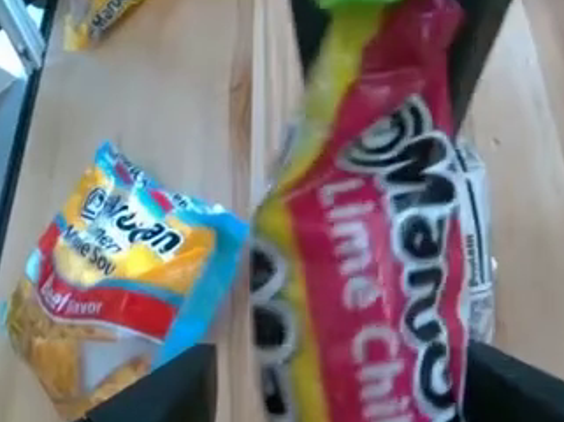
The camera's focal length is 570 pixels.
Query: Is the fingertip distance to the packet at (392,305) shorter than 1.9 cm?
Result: no
